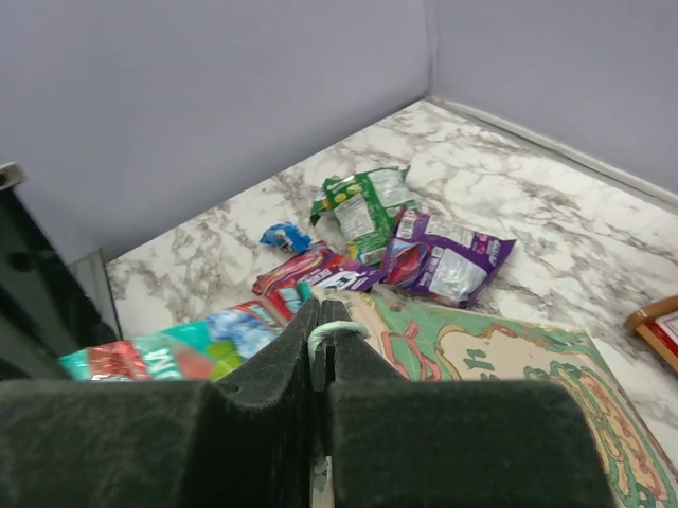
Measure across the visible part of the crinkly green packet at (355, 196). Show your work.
Real size: about 11.9 cm
Edges: (328, 178), (395, 222)
Size in pixels = sqrt((395 - 328)^2 + (222 - 178)^2) = 80 px
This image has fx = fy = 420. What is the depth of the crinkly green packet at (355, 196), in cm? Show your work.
Distance from the camera = focal length * real size / size in pixels = 420 * 11.9 / 80 = 62.5 cm
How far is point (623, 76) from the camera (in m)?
0.556
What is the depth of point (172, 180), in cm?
74.1
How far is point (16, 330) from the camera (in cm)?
16.9
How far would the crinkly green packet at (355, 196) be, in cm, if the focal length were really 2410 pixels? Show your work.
Distance from the camera = focal length * real size / size in pixels = 2410 * 11.9 / 80 = 358.5 cm
